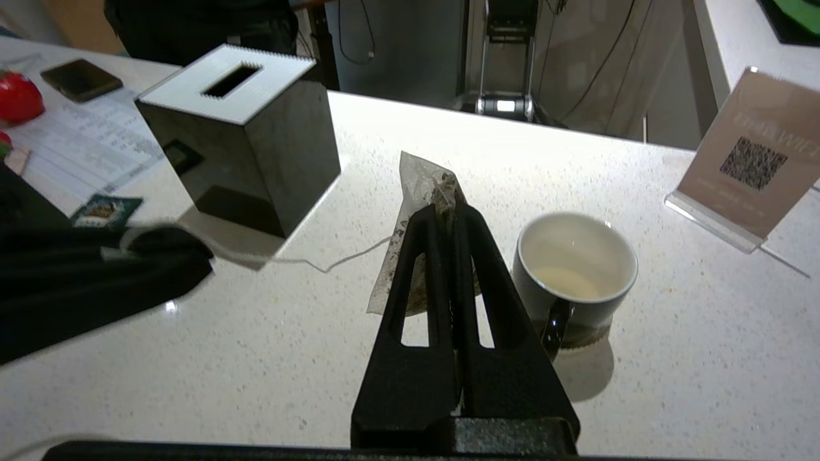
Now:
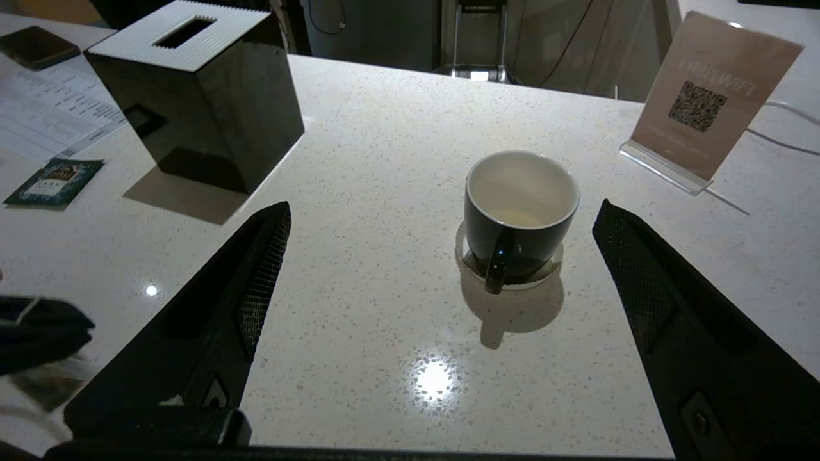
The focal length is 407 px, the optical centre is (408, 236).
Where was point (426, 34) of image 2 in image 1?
[451, 61]
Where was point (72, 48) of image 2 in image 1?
[116, 82]
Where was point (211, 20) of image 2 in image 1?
[257, 67]
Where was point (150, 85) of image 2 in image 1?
[197, 134]
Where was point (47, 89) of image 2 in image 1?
[90, 123]
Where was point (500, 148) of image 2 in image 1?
[540, 195]
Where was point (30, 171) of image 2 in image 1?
[72, 208]
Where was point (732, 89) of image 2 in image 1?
[794, 149]
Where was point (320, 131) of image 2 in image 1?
[356, 173]
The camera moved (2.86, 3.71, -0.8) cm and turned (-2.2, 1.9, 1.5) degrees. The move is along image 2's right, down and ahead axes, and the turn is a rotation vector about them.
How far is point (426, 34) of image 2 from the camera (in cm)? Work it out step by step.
Match in image 1: (451, 61)
Lens distortion: small
Corrected for the turn = (451, 61) rotated by (2.2, -1.9, -1.5) degrees = (433, 42)
Disparity in y = 42 - 34 = 8 px, too small to triangulate
Depth by eye: about 159.1 cm
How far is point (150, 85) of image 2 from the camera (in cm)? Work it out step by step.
Match in image 1: (197, 134)
Lens distortion: small
Corrected for the turn = (197, 134) rotated by (2.2, -1.9, -1.5) degrees = (174, 121)
Disparity in y = 121 - 85 = 36 px
Pixels from centre = 121 - 236 = -115 px
Depth = (focal length * move down - pixels from centre * move ahead) / disparity = (407 * 3.71 - (-115) * (-0.8)) / 36 = (1509.97 - 92) / 36 = 1417.97 / 36 = 39.4 cm
